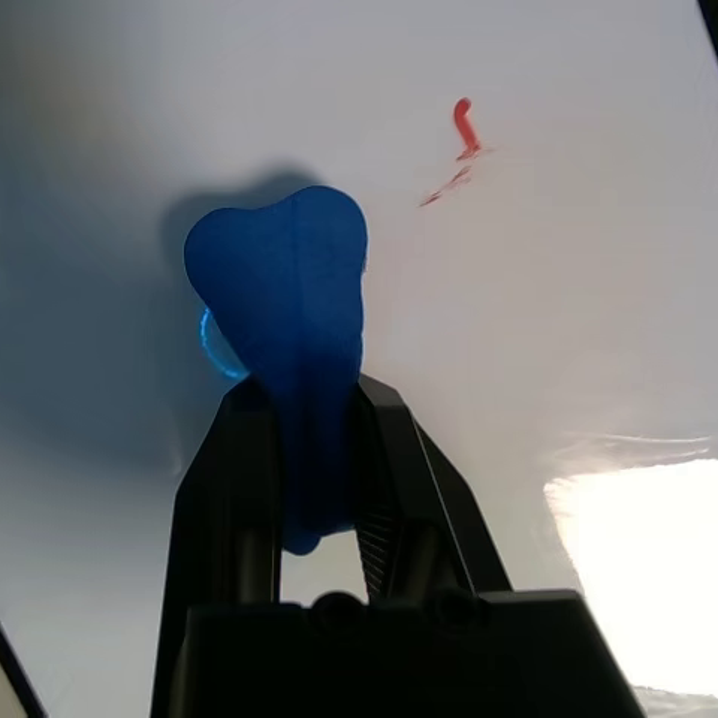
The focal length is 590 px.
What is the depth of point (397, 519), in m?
0.091
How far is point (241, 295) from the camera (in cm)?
12.6
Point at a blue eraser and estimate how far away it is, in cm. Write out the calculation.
Location: (290, 292)
Edges: (267, 207), (336, 531)
Apparent size = √((336 − 267)² + (531 − 207)²) = 331 px
True size ≈ 7.2 cm
Depth = focal length × true size ÷ apparent size = 590 × 7.2 ÷ 331 = 12.8 cm
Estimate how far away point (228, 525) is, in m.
0.085
